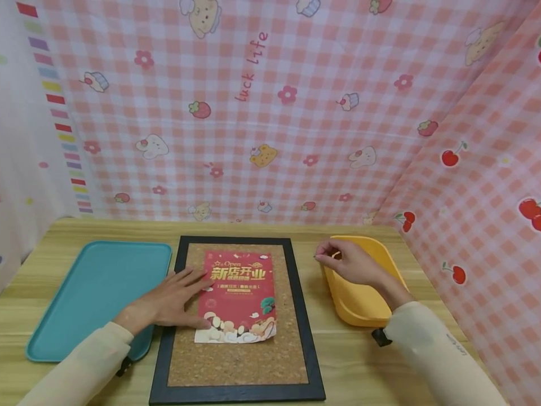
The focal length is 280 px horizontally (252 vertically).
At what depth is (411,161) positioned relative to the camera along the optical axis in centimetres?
72.2

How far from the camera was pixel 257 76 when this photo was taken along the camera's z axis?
564 mm

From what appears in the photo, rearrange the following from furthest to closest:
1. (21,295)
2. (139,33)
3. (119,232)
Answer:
1. (119,232)
2. (21,295)
3. (139,33)

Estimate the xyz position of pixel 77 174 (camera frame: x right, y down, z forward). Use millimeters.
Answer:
(-484, -81, 668)

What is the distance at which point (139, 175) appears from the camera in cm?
68.0

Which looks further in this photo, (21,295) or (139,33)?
(21,295)

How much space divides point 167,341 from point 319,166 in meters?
0.55

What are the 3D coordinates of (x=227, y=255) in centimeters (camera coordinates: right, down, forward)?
(-11.0, 14.9, 71.6)

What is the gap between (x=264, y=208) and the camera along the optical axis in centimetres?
80.7

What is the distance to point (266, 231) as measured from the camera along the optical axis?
2.598 feet

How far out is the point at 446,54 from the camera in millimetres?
552

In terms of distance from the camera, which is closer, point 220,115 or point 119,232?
point 220,115

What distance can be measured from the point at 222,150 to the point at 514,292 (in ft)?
2.13

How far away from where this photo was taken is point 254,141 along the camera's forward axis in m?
0.66

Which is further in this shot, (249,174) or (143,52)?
(249,174)

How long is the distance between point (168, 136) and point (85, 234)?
380 millimetres

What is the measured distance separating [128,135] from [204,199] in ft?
0.87

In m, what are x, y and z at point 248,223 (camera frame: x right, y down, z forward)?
(-0.065, 0.068, 0.814)

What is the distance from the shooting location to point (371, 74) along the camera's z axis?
22.75 inches

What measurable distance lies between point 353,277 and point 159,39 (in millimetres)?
577

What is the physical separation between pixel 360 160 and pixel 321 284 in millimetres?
356

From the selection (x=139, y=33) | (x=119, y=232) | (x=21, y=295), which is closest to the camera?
(x=139, y=33)

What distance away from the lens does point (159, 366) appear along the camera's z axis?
493mm
